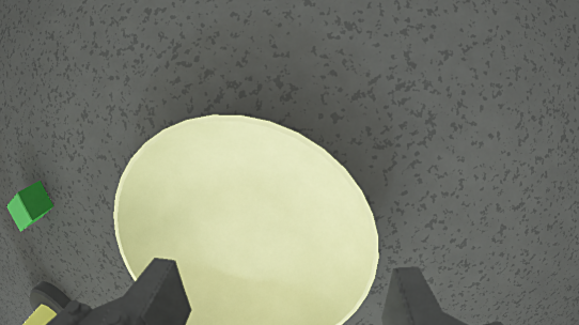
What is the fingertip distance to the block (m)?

0.253

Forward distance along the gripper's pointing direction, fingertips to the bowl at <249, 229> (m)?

0.103

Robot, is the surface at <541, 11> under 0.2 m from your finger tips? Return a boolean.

false

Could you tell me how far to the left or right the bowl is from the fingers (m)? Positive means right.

-0.035

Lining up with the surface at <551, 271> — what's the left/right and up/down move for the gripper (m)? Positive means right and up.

0.244, -0.102

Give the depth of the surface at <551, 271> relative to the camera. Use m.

0.221

